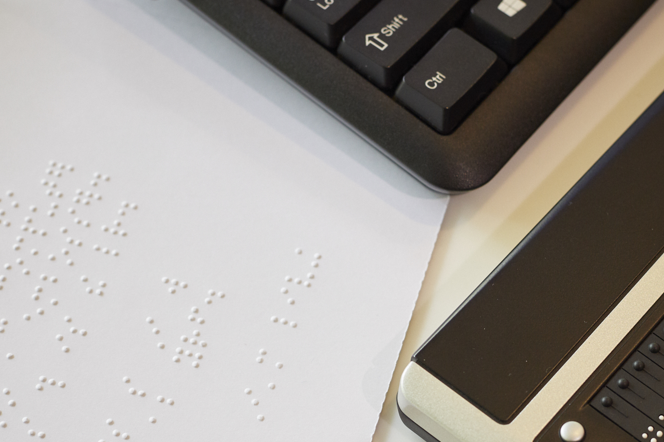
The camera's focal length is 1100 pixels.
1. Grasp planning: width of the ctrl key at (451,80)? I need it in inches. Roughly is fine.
Approximately 1 in
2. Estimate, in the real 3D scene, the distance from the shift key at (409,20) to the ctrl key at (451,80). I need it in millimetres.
Approximately 21 mm
